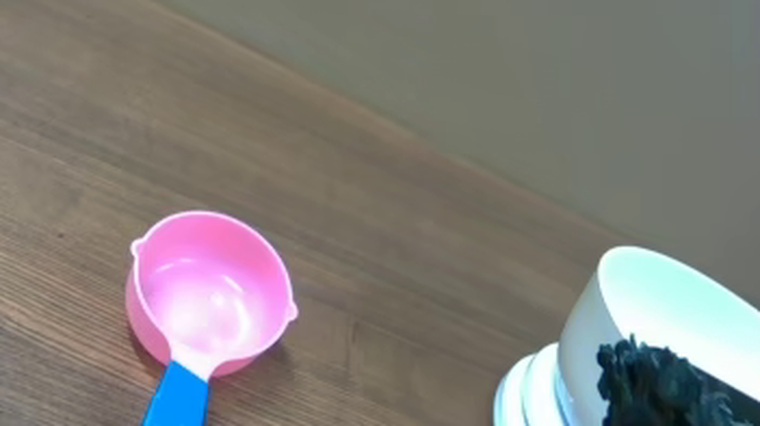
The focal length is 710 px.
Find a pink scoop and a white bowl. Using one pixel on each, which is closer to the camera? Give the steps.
Pink scoop: pixel (211, 297), depth ≈ 33.4 cm
White bowl: pixel (652, 301), depth ≈ 38.7 cm
Compare the depths: 33.4 < 38.7
Closer to the camera: pink scoop
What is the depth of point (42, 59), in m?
0.454
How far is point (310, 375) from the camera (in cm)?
33.9
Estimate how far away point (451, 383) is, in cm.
38.1
